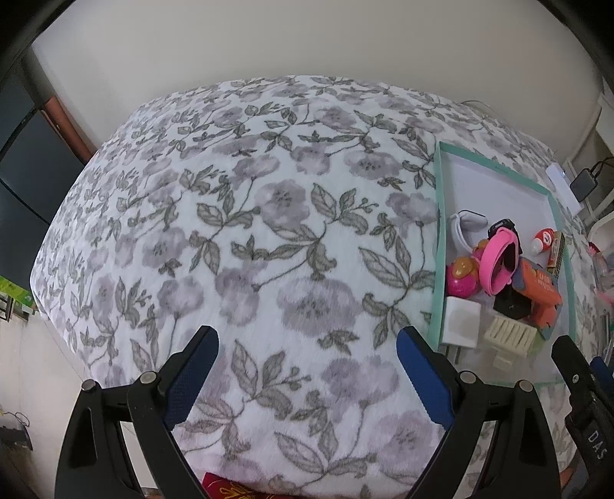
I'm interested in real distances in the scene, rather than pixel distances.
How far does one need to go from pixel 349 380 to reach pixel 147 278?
263mm

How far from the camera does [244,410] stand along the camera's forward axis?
0.185 m

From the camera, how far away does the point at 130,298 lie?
0.243 meters

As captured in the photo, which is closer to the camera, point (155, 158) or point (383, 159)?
point (383, 159)

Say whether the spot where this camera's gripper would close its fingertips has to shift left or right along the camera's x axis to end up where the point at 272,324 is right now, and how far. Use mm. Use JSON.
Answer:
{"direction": "left", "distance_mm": 32}

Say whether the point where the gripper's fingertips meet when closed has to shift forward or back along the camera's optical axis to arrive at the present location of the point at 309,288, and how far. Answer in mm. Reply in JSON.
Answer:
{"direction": "forward", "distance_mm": 98}

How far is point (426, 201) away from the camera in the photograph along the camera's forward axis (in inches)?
10.07

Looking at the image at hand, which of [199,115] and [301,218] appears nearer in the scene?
[301,218]

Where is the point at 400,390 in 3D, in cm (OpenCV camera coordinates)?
(8.6, 11.5, 18.0)

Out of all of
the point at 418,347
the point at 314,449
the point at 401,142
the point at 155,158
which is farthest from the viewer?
the point at 155,158

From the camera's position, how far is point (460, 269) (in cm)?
17.7

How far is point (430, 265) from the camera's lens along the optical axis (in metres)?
0.225

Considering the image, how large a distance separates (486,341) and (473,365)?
0.107 feet

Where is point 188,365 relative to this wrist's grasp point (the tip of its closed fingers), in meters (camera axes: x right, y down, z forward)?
(-0.046, 0.006, -0.051)

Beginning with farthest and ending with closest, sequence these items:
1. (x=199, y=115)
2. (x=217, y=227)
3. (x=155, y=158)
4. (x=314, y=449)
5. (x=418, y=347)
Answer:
1. (x=199, y=115)
2. (x=155, y=158)
3. (x=217, y=227)
4. (x=314, y=449)
5. (x=418, y=347)

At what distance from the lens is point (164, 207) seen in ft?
0.968

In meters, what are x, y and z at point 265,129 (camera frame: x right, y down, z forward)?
(-0.066, -0.221, 0.340)

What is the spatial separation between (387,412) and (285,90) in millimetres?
558

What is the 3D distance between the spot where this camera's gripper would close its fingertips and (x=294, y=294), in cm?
9.8

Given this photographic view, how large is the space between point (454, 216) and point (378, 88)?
354 mm

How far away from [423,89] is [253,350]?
1.970 ft

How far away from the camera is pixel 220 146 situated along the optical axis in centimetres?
32.8

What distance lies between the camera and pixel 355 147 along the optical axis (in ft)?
0.992

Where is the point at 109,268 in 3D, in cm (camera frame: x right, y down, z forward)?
(-29.7, 0.8, 26.6)

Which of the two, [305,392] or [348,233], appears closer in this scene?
[305,392]

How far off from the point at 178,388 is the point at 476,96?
67.4cm

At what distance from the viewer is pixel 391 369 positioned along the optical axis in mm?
190
